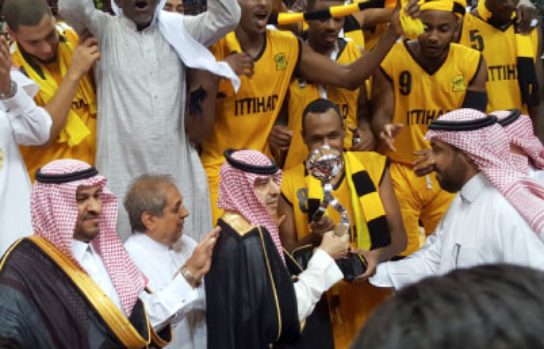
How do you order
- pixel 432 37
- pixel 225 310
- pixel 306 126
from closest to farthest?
pixel 225 310, pixel 306 126, pixel 432 37

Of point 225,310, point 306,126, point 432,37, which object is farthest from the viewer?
point 432,37

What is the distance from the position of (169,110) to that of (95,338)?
1413 mm

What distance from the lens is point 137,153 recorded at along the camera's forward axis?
4.14m

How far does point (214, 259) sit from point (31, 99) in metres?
1.14

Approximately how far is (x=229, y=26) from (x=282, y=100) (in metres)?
0.59

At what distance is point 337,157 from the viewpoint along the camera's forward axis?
157 inches

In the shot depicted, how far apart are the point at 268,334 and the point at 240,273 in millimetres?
262

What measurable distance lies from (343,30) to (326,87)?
1.00m

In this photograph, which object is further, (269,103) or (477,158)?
(269,103)

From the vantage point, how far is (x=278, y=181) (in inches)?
153

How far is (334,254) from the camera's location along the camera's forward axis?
3.65 m

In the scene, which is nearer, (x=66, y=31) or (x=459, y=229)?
(x=459, y=229)

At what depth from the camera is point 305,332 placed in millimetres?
3659

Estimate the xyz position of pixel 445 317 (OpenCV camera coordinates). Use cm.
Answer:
(16, 13, 79)

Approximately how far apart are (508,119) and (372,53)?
0.92 m

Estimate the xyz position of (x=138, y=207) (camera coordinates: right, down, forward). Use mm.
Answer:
(-550, 137, 3579)

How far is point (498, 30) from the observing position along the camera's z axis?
544 centimetres

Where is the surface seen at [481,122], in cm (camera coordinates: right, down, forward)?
(85, -21, 354)

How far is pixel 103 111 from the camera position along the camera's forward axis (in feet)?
13.9

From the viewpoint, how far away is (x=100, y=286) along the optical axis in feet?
10.7

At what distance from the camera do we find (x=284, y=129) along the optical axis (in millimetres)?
4512
